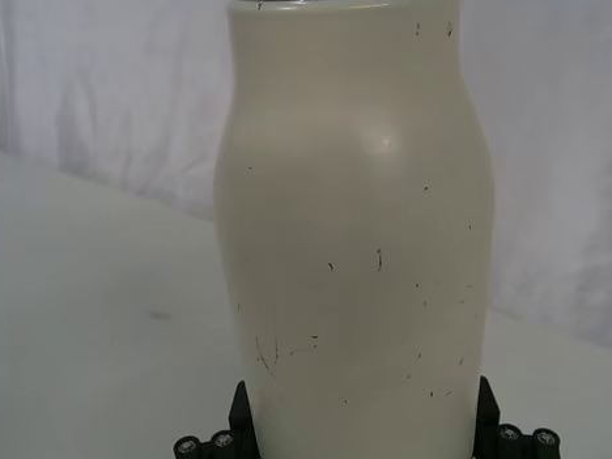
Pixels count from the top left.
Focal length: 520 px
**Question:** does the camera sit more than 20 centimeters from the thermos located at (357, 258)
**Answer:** No.

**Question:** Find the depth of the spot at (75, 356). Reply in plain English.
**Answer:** The estimated depth of the spot at (75, 356) from the camera is 36.8 centimeters.

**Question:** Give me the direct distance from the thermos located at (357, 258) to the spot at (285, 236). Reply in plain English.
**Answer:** In the real scene, the thermos located at (357, 258) and the spot at (285, 236) are separated by 1.6 centimeters, point to point.

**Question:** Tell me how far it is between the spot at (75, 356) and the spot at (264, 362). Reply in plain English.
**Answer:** distance from the spot at (75, 356) to the spot at (264, 362) is roughly 28.2 centimeters

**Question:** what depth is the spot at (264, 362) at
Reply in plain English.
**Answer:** Relative to the camera, the spot at (264, 362) sits at a depth of 13.5 centimeters.

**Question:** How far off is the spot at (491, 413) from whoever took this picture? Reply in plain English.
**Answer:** The photo places the spot at (491, 413) at a depth of 15.3 centimeters.

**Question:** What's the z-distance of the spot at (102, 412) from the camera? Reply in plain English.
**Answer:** The camera sees the spot at (102, 412) at a depth of 32.5 centimeters.

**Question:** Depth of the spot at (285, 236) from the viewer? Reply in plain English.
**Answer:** From where the picture was taken, the spot at (285, 236) is about 11.2 centimeters away.

